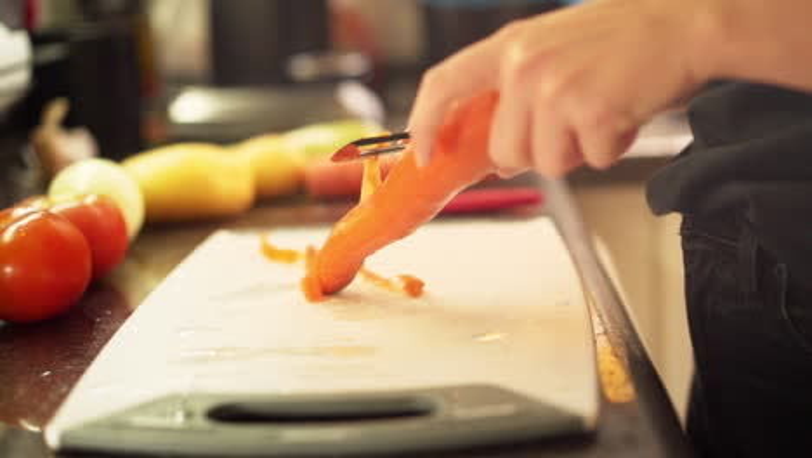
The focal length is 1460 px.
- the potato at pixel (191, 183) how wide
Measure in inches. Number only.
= 2.5
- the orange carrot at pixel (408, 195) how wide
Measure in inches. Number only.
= 1.5
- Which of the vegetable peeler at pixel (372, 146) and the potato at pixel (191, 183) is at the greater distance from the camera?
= potato
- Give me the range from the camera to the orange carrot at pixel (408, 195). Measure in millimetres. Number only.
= 899
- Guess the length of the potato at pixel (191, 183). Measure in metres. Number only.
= 0.108
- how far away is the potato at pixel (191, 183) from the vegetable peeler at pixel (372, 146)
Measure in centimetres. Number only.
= 35.1
